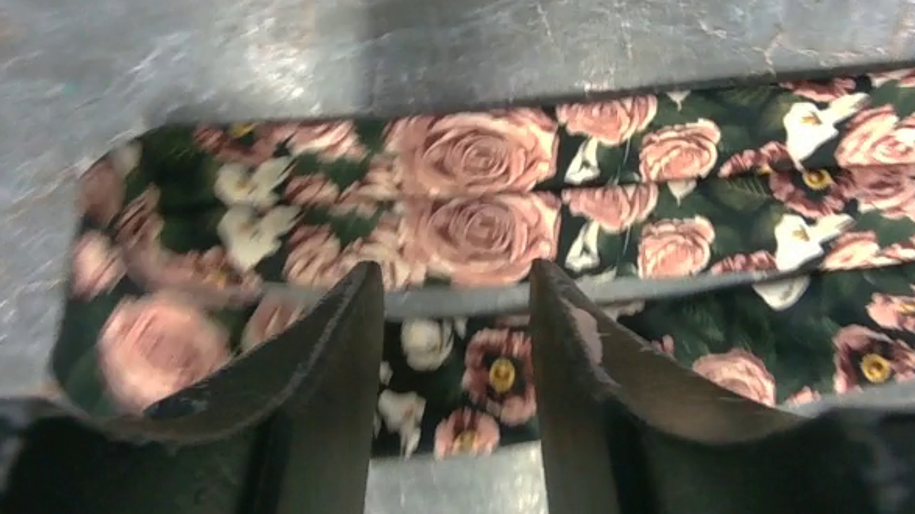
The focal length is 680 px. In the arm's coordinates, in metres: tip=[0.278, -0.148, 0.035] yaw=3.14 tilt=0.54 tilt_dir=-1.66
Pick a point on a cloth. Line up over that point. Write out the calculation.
Cloth: pixel (904, 187)
Going straight down, the gripper lands at: (450, 243)
Offset right in the image: about 0.114 m
Offset up in the image: about 0.012 m
Image right, in the arm's axes = (cos(yaw), sin(yaw)) = (cos(3.14), sin(3.14)) = (-1.000, 0.002)
Image up, in the arm's axes = (-sin(yaw), cos(yaw)) = (-0.002, -1.000)
Move = offset right * image right + offset up * image up = 0.114 * (-1.000, 0.002) + 0.012 * (-0.002, -1.000) = (-0.114, -0.012) m
Target = tip + move = (0.278, -0.148) + (-0.114, -0.012) = (0.164, -0.160) m
Length of the move = sqrt((-0.114)^2 + (-0.012)^2) = 0.115 m
Lined up before the move (within 0.02 m)? 0.115 >= 0.02, so no
